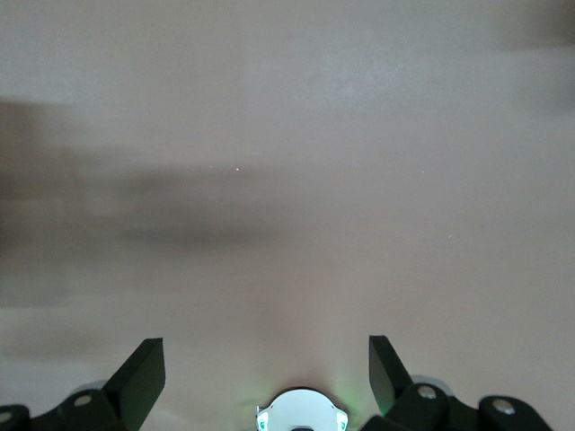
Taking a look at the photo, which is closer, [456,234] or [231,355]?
[456,234]

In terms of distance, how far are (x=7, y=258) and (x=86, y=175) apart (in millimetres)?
240

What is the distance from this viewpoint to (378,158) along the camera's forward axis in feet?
1.900

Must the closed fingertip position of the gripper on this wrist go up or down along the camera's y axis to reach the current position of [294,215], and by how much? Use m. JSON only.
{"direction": "up", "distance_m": 0.063}

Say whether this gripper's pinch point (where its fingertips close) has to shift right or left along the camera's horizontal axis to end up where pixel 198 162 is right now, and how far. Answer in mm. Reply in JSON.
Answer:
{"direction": "left", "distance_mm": 145}

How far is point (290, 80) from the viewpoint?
54.9 centimetres

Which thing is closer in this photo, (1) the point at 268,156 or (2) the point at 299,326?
(1) the point at 268,156

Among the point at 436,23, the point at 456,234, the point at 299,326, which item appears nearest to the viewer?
the point at 436,23

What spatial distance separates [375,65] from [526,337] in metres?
0.586

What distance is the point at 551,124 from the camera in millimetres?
555

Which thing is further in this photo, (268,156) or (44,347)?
(44,347)

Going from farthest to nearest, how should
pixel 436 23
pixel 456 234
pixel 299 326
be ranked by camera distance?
pixel 299 326 → pixel 456 234 → pixel 436 23

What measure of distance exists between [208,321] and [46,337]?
341mm

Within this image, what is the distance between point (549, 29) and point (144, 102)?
636 mm

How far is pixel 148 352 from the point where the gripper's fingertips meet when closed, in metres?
0.053

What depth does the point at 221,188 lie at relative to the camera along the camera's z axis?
0.602 meters

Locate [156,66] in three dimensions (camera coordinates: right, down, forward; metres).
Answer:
(-0.212, -0.239, 0.550)

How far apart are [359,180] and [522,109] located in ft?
0.916

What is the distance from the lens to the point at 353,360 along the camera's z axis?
69.4 cm

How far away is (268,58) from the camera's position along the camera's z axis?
0.541m

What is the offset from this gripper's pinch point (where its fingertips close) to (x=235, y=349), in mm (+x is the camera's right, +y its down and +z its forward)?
(-97, 206, 530)

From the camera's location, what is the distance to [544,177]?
579 millimetres

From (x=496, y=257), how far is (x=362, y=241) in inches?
9.61

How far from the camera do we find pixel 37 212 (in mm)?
625

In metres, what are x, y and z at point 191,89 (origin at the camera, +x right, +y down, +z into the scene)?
(-0.158, -0.206, 0.558)

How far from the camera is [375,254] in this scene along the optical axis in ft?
2.061

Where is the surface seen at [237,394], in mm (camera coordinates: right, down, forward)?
(-110, 374, 727)
